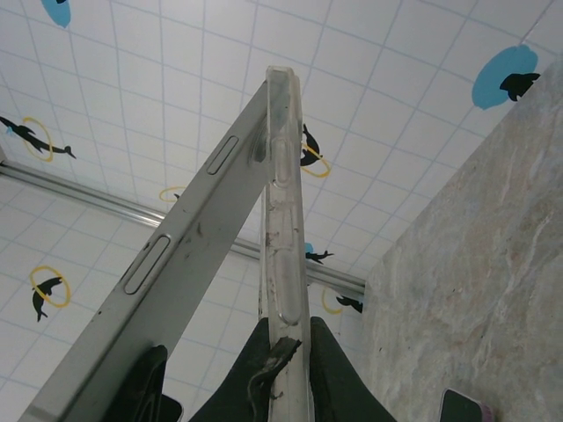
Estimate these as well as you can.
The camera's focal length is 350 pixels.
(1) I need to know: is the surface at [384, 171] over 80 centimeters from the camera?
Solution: no
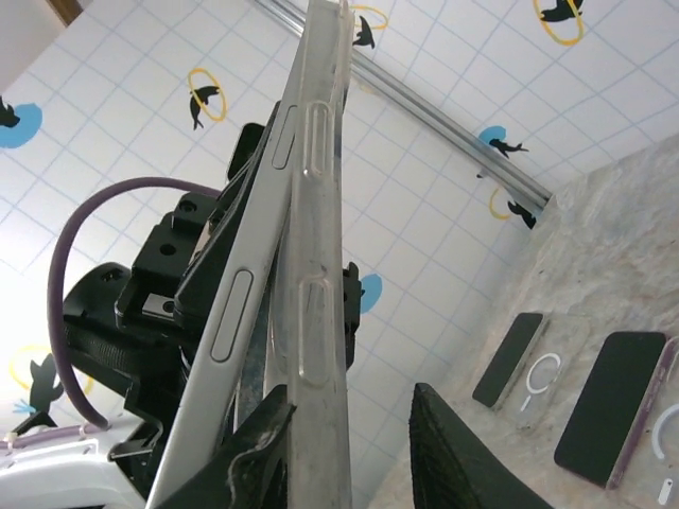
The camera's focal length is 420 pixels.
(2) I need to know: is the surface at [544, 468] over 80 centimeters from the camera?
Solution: no
